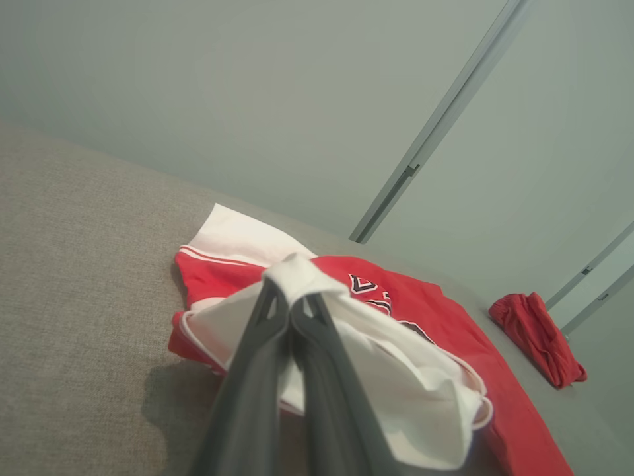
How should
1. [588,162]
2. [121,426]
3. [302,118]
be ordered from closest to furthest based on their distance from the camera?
1. [121,426]
2. [302,118]
3. [588,162]

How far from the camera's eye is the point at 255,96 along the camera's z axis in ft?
2.13

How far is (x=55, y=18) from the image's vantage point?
49.1cm

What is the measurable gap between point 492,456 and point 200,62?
69.9 centimetres

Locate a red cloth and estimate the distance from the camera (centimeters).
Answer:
[539,337], 49.5 centimeters

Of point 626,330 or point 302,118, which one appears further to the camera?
point 626,330

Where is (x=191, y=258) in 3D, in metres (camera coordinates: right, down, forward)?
(-0.096, 0.016, 0.242)

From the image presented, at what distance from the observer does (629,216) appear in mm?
1168

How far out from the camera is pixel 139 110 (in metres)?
0.60

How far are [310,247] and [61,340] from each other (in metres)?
0.28

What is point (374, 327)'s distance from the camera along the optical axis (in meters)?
0.11

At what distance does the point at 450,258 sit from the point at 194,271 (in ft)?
3.23

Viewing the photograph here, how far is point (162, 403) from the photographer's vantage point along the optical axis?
0.16 meters

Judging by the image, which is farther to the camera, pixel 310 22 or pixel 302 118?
pixel 302 118

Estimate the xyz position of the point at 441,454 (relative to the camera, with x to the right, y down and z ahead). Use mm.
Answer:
(43, 75, 110)

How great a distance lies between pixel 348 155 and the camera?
780mm

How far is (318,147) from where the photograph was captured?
0.75 metres

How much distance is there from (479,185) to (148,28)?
2.840 ft
